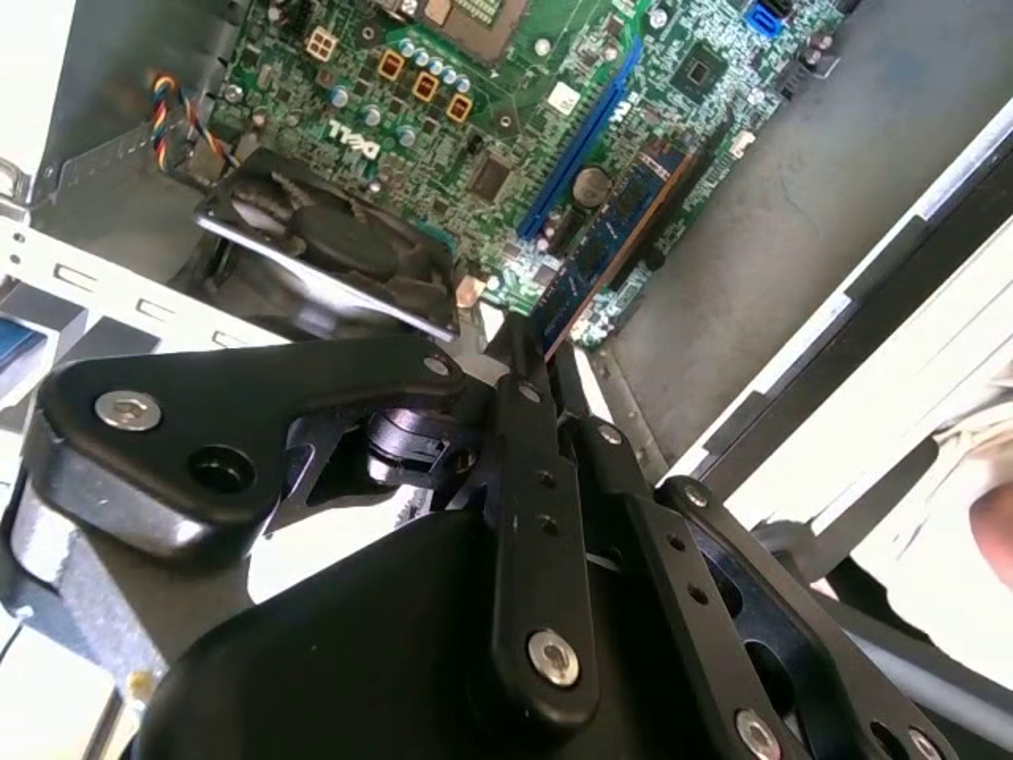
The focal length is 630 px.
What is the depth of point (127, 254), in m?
0.188
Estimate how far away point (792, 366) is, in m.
0.226
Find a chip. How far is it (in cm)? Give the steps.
Location: (491, 178)
Opposite edges: (479, 197), (501, 158)
Apparent size = √((501 − 479)² + (197 − 158)²) = 45 px
Actual size ≈ 2.3 cm
Distance from the camera = focal length × actual size ÷ apparent size = 630 × 2.3 ÷ 45 = 32.2 cm
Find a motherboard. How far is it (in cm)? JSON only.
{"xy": [554, 135], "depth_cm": 31.9}
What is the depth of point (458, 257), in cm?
35.0
